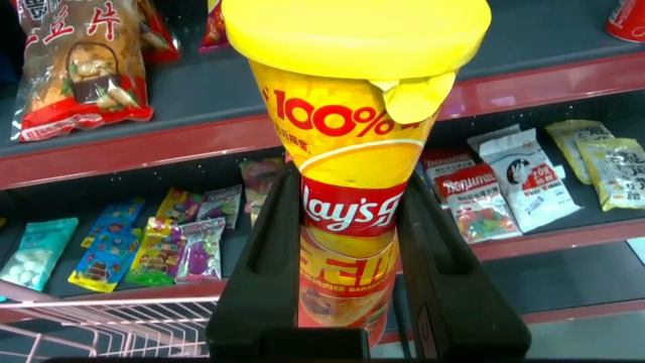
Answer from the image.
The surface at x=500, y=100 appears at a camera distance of 37.0 centimeters.
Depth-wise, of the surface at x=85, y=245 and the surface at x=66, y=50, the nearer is the surface at x=66, y=50.
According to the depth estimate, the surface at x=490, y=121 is 82.2 centimeters from the camera.
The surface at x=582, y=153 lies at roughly 75.6 centimeters from the camera.
